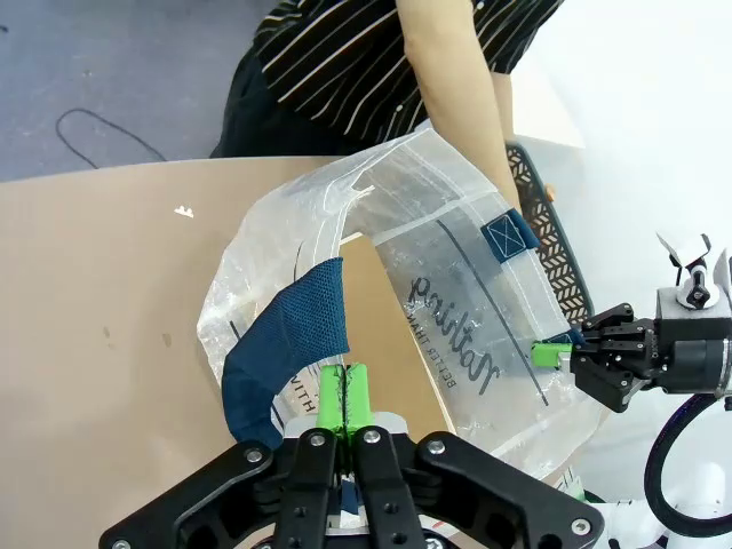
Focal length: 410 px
[request] delta depth the surface at (180, 260) vs the surface at (95, 344) in millimetres?
[reply] 73 mm
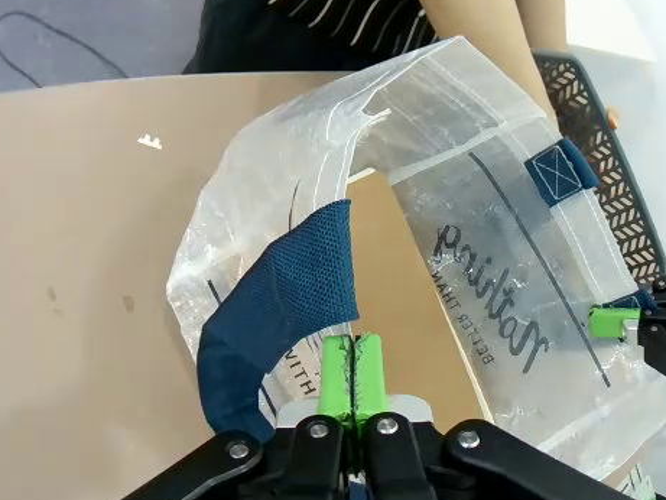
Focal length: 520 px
[request] delta depth the surface at (103, 428) vs the surface at (202, 467) in millimetres?
[reply] 238 mm
